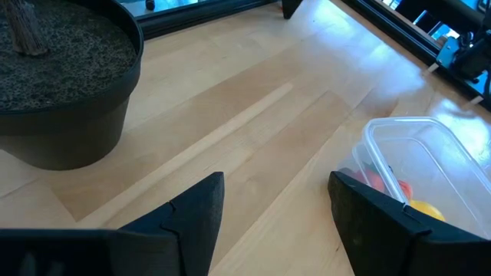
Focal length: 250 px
The black pot at x=60, y=137 — how far ahead of the fingertips along the approach axis? Measure in inches. Answer in JSON.
=> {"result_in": 1.7}
how much to nudge the hand left or right for the black pot at x=60, y=137
Measure in inches. Answer in JSON. Use signs: + is right.
=> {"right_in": -4.8}
